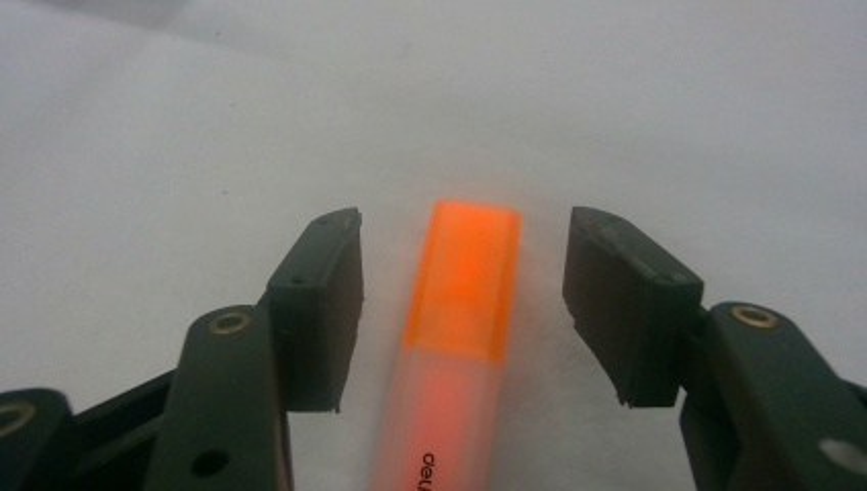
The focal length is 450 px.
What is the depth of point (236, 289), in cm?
12.6
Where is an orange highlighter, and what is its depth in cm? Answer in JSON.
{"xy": [432, 457], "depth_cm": 9.2}
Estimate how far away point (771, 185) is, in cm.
13.7
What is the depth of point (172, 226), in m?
0.136
